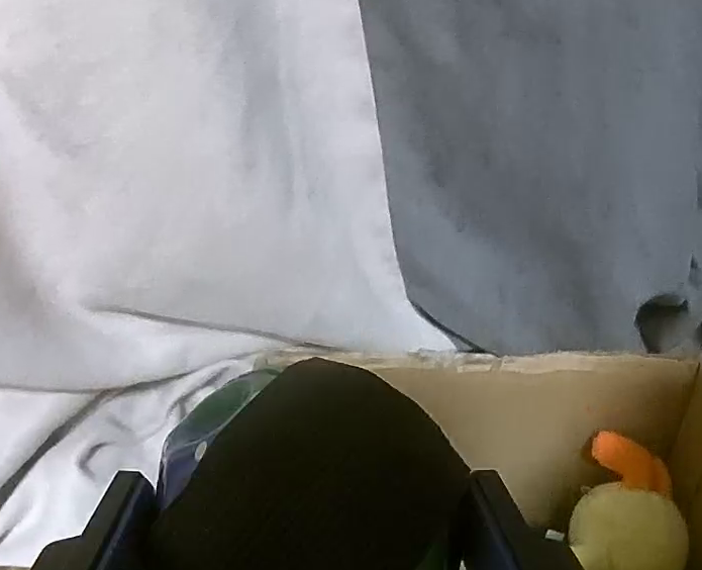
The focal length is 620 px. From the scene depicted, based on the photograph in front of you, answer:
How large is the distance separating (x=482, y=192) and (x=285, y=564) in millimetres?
303

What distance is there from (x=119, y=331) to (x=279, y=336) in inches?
3.91

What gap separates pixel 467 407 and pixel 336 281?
115 millimetres

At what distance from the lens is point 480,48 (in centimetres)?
30.2

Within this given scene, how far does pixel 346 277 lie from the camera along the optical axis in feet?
1.244

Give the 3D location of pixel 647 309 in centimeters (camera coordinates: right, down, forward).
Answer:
(21.2, 1.5, 40.7)

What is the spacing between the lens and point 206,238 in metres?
0.309

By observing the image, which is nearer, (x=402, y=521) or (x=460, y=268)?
(x=402, y=521)

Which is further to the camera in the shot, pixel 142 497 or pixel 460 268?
pixel 460 268

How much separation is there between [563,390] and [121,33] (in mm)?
264

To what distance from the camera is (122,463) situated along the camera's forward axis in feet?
1.210

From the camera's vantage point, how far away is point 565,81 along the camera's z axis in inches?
11.41

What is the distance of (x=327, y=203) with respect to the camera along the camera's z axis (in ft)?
1.186

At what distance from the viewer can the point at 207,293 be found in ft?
1.109

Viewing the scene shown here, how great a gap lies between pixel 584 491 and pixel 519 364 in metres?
0.098

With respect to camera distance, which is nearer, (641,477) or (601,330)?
(641,477)

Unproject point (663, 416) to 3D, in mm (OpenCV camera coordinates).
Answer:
(168, 68, 298)

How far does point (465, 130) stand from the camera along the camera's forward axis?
0.337 meters

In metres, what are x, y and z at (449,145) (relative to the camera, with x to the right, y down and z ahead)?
(0.057, -0.080, 0.350)

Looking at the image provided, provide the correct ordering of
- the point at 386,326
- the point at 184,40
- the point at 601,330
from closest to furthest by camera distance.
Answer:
the point at 184,40 < the point at 601,330 < the point at 386,326

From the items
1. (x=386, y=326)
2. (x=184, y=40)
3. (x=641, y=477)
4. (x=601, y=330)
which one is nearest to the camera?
(x=184, y=40)

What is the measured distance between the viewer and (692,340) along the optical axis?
0.428 m

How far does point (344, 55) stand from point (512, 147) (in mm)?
108
